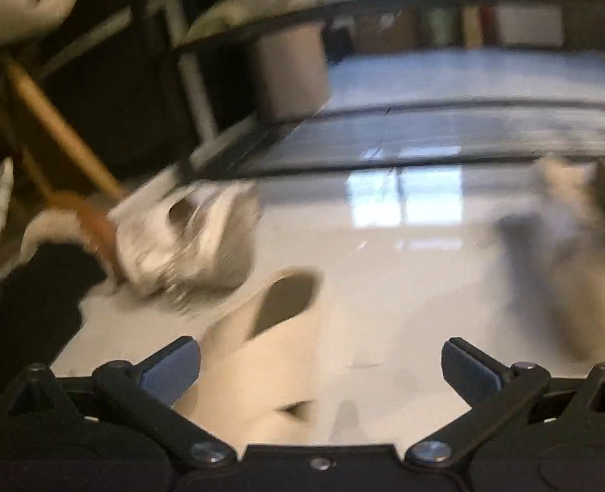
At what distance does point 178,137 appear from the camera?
52.7cm

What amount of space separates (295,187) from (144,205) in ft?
0.743

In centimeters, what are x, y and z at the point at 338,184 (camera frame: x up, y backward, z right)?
(8.9, -54.9, 5.3)

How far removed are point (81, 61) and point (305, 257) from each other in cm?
67.8

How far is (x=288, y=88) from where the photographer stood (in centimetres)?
88.0

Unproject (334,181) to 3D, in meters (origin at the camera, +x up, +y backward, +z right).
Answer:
(0.096, -0.562, 0.048)

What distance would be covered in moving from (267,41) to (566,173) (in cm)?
70.0

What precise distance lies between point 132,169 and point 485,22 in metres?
2.721

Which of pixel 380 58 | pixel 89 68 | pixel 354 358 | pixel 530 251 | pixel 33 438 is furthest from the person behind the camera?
pixel 380 58

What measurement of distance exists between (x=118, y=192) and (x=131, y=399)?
55.4cm

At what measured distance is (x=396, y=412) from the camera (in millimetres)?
223

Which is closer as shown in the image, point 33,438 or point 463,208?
point 33,438

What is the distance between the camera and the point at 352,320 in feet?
1.016

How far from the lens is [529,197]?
0.404m

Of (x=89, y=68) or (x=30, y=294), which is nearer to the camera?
(x=30, y=294)

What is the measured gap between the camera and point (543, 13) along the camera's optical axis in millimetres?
1815

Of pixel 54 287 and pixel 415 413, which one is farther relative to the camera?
pixel 54 287

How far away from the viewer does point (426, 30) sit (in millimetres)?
2497

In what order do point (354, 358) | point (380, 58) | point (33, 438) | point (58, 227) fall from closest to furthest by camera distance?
point (33, 438) < point (354, 358) < point (58, 227) < point (380, 58)

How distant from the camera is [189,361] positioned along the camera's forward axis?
11.5 cm

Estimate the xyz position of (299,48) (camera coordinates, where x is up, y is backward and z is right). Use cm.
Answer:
(53.7, -93.7, -1.4)

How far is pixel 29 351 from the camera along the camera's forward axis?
30.4 centimetres

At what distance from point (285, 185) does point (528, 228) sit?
1.199 feet
